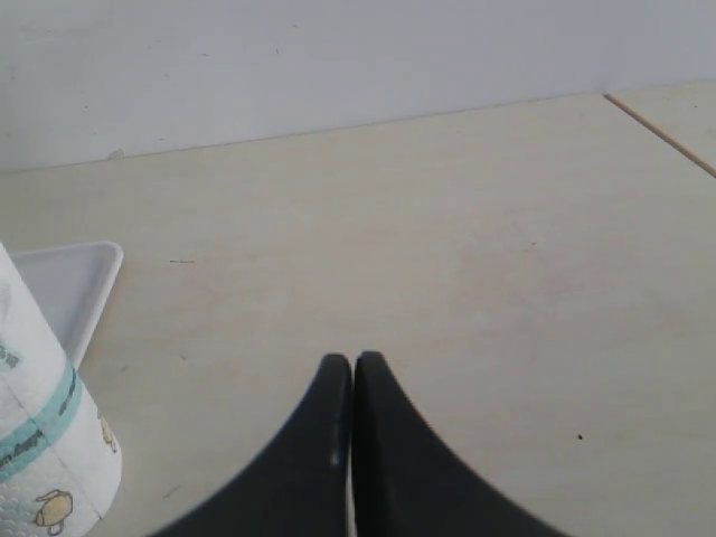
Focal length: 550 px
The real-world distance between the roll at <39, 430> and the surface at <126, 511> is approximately 7.4 cm.
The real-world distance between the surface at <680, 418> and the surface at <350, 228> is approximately 28.8 cm.
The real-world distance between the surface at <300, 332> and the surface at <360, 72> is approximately 38.0 cm.
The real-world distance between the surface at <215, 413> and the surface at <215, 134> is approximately 42.8 cm.
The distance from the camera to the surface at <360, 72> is 65.6 cm.
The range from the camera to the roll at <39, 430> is 25.0 cm.
